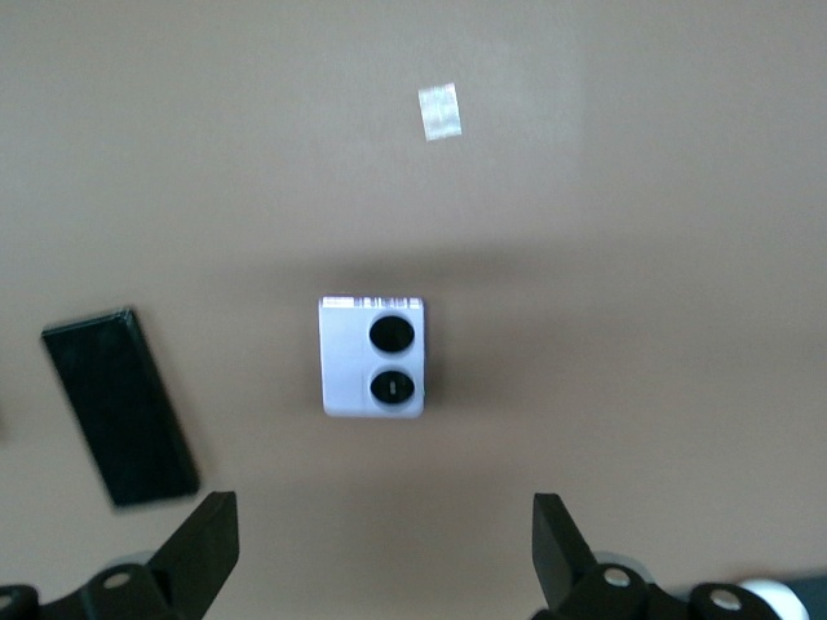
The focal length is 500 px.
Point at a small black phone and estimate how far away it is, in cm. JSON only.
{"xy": [101, 358], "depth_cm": 36.7}
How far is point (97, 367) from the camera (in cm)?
36.9
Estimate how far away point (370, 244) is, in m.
0.350
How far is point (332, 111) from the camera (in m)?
0.328
